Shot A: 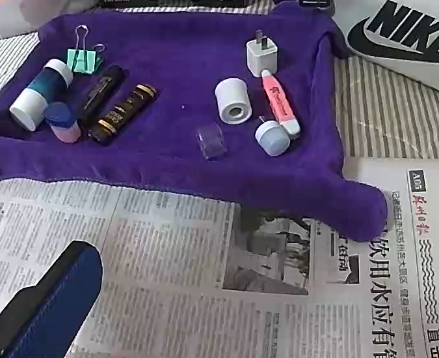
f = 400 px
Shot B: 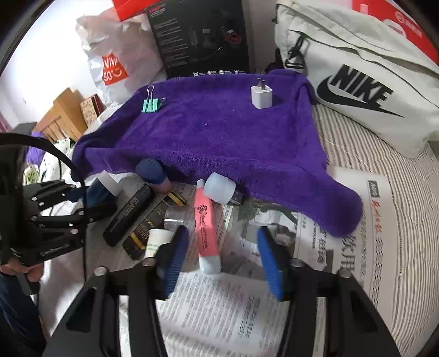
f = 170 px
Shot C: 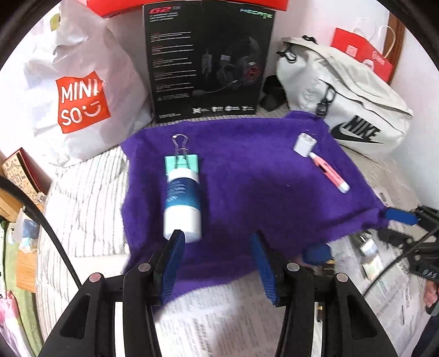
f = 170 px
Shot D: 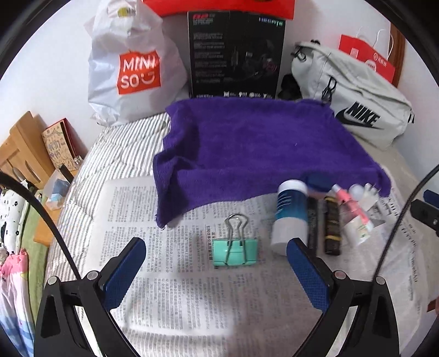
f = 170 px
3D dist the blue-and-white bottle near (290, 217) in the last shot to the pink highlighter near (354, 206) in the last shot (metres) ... 0.122
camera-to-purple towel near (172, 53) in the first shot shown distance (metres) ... 0.431
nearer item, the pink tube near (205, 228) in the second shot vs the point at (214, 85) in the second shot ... pink tube near (205, 228) in the second shot
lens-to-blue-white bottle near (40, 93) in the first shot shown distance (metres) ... 0.370
